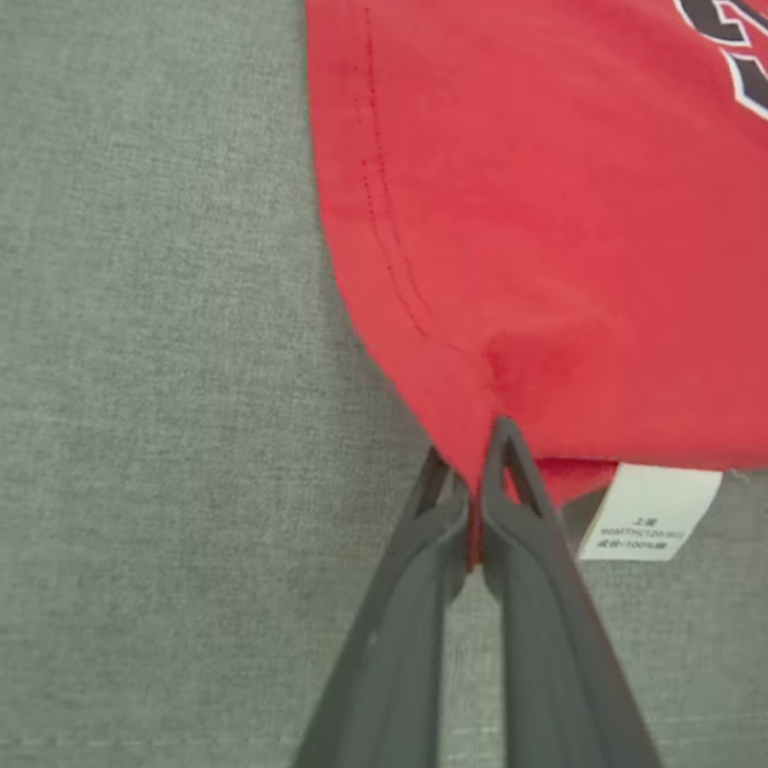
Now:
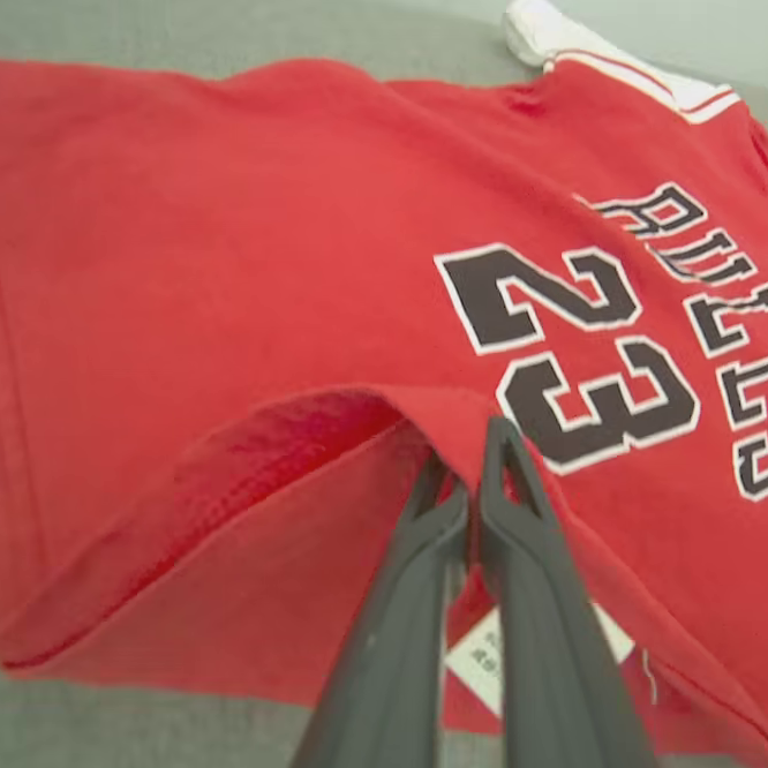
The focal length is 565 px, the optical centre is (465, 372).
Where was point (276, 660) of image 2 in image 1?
[498, 184]
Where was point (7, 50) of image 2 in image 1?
out of view
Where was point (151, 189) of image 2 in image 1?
out of view
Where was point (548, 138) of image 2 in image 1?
out of view
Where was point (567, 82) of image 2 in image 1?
out of view
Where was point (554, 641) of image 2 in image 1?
on the gripper
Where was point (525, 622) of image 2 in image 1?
on the gripper
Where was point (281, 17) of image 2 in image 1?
out of view
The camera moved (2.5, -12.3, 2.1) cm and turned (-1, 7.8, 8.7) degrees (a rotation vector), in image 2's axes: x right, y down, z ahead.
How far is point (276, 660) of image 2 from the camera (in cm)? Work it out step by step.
Match in image 1: (498, 184)
Lens distortion: small
With the camera's turn undone = (498, 184) rotated by (1, -7.8, -8.7) degrees = (391, 175)
Disparity in y = 175 - 660 = -485 px
Pixels from centre = 175 - 372 = -197 px
Depth = (focal length · move down - pixels from centre · move ahead) / disparity = (565 · (-12.3) - (-197) · 2.1) / (-485) = (-6949.5 - (-413.7)) / (-485) = -6535.8 / (-485) = 13.5 cm
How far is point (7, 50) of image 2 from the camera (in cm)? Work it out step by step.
Match in image 1: out of view, so can't triangulate
Estimated depth ≈ 18.9 cm
